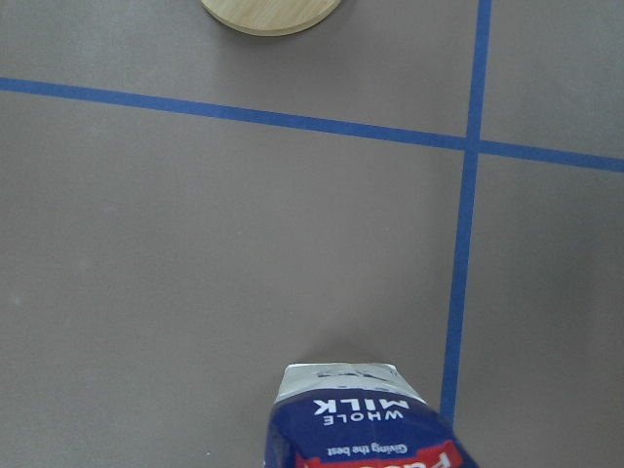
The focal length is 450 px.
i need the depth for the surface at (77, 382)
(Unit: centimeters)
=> 30.9 centimeters.
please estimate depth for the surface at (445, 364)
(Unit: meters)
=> Maybe 0.309 meters.
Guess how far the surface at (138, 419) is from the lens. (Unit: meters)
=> Approximately 0.306 meters.
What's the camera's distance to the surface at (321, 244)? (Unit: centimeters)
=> It's 32.2 centimeters away.
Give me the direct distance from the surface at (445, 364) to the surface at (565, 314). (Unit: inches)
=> Roughly 3.6 inches in a straight line.
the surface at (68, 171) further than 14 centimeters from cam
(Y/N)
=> Y.
